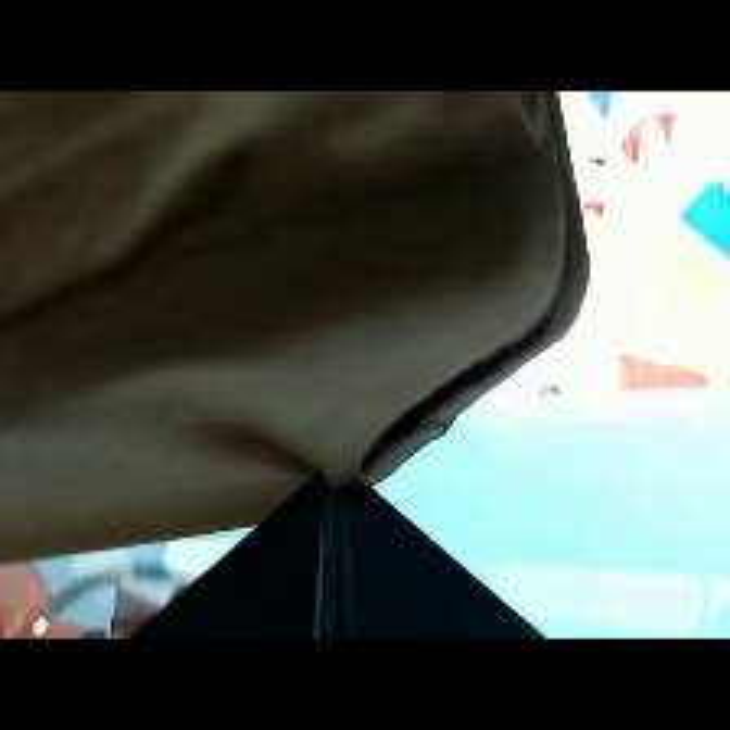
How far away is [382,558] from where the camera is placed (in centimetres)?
12.0

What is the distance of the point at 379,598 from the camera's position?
0.11 meters

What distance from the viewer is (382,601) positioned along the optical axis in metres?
0.11

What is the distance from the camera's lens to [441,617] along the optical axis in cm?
10.1

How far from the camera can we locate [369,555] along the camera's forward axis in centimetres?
12.2

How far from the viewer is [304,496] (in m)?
0.15

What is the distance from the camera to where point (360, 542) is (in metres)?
0.13

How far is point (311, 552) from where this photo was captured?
0.402 ft

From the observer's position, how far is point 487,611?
0.340 ft
